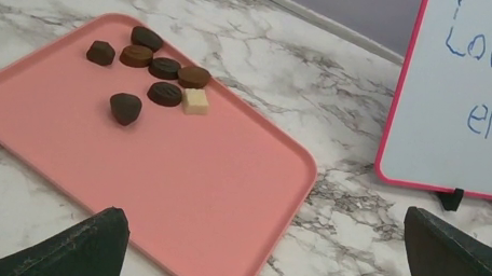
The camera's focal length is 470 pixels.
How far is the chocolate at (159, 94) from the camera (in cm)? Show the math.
Actual size ≈ 3.6 cm
Edges: (147, 94), (181, 94)
Apparent size = 181 − 147 = 34 px
Distance from the camera = focal length × actual size ÷ apparent size = 470 × 3.6 ÷ 34 = 49.8 cm
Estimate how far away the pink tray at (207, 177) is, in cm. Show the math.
Actual size ≈ 31.1 cm
Edges: (32, 54), (277, 241)
Apparent size = √((277 − 32)² + (241 − 54)²) = 308 px
Distance from the camera = focal length × actual size ÷ apparent size = 470 × 31.1 ÷ 308 = 47.5 cm
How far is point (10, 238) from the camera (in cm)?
37.0
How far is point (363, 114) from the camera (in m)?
0.659
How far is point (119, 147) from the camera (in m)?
0.455
